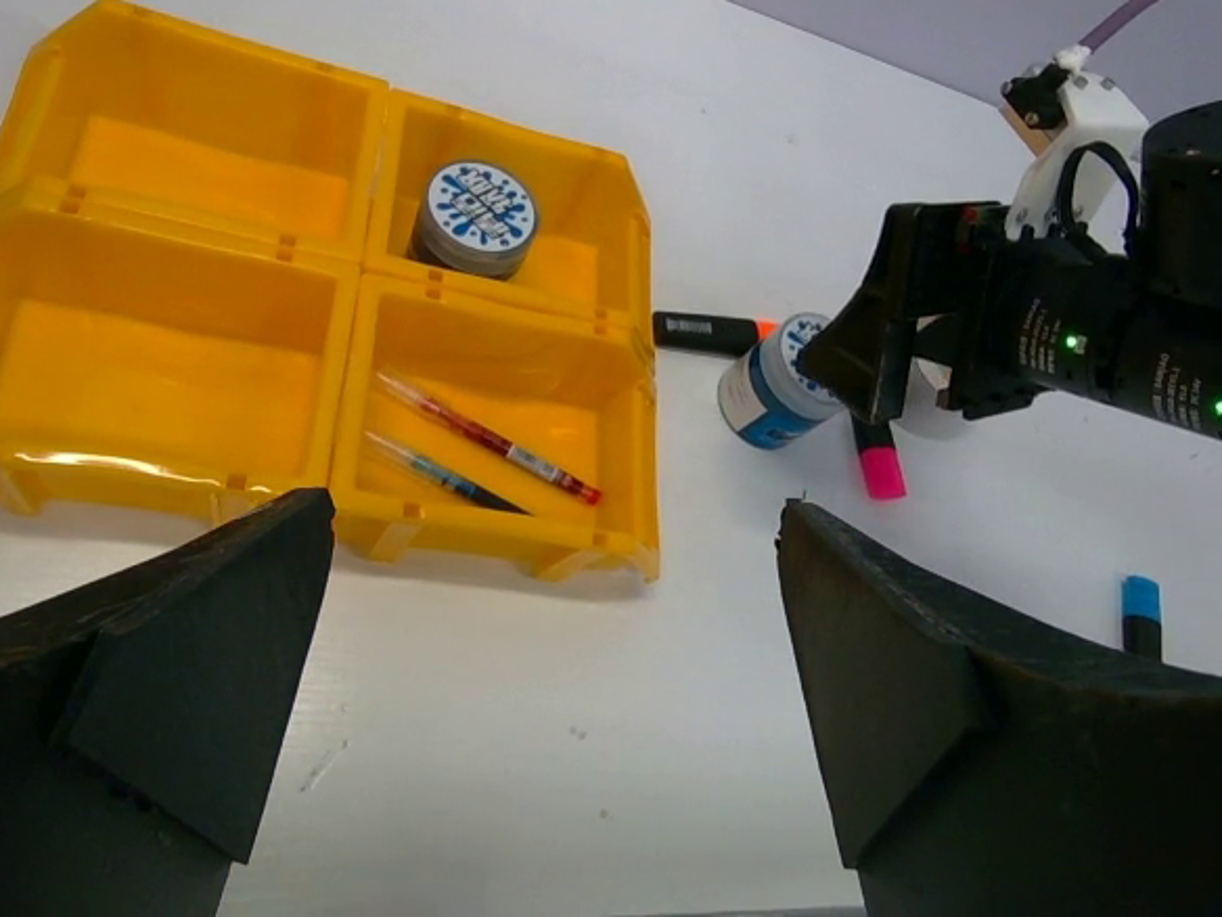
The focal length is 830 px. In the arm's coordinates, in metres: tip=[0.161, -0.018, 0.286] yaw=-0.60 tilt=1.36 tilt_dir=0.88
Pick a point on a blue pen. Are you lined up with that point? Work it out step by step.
Blue pen: at (396, 451)
Spot straight below the gripper: (338, 701)
Error right in the image ≈ 0.012 m
Error up in the image ≈ 0.127 m
Image right, in the arm's axes = (cos(yaw), sin(yaw)) = (cos(-0.60), sin(-0.60)) = (0.825, -0.565)
Image up, in the arm's axes = (-sin(yaw), cos(yaw)) = (0.565, 0.825)
Move = error right × image right + error up × image up = 0.012 × (0.825, -0.565) + 0.127 × (0.565, 0.825) = (0.082, 0.098) m
Target = tip + move = (0.161, -0.018) + (0.082, 0.098) = (0.243, 0.080) m
Length of the move = √(0.082² + 0.098²) = 0.128 m
Lined up (within 0.02 m)? 0.128 ≥ 0.02, so no
